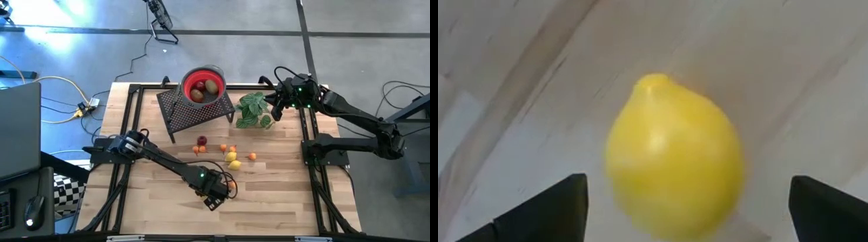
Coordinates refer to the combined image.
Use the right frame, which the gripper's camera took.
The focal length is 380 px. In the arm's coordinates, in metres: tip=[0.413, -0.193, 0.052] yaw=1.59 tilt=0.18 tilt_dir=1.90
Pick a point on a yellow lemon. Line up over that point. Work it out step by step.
Yellow lemon: at (674, 160)
Going straight down, the gripper lands at: (688, 195)
Gap right in the picture ~ -0.005 m
Gap up in the picture ~ 0.012 m
Picture right, in the arm's axes = (cos(yaw), sin(yaw)) = (cos(1.59), sin(1.59)) = (-0.019, 1.000)
Picture up, in the arm's axes = (-sin(yaw), cos(yaw)) = (-1.000, -0.019)
Move = gap right * picture right + gap up * picture up = -0.005 * (-0.019, 1.000) + 0.012 * (-1.000, -0.019) = (-0.012, -0.005) m
Target = tip + move = (0.413, -0.193) + (-0.012, -0.005) = (0.401, -0.198) m
Length of the move = sqrt((-0.012)**2 + (-0.005)**2) = 0.013 m
Already lined up (within 0.02 m)? 0.013 < 0.02, so yes
